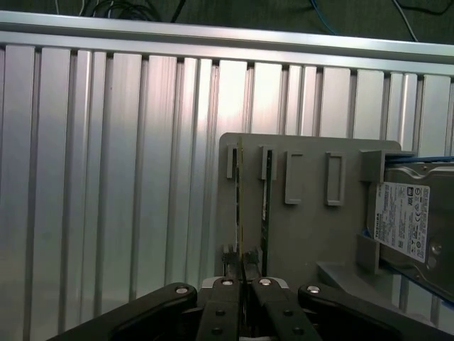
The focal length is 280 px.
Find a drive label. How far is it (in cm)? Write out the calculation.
Location: (401, 204)
Edge pixels: (399, 251), (403, 184)
Size in the image = sqrt((403 - 399)^2 + (251 - 184)^2) = 67 px
Physical size: about 6.1 cm
Depth = focal length * physical size / size in the image = 280 * 6.1 / 67 = 25.5 cm
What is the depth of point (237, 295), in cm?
9.9
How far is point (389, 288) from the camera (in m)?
0.322
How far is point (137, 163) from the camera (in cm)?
31.7
